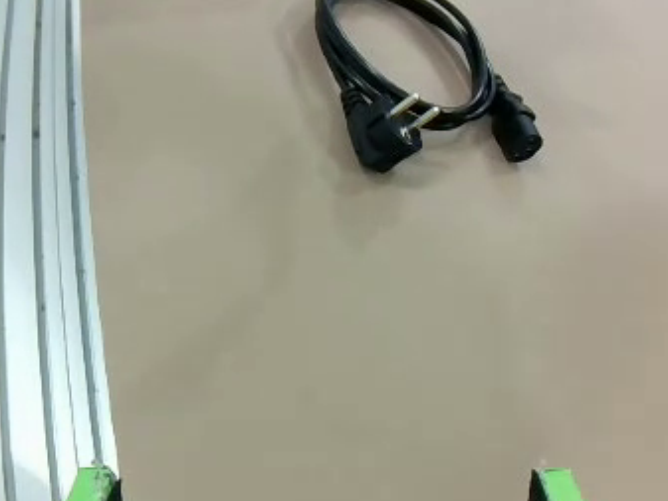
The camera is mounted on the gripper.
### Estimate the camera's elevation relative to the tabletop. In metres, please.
0.297 meters

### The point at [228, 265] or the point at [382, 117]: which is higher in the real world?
The point at [382, 117]

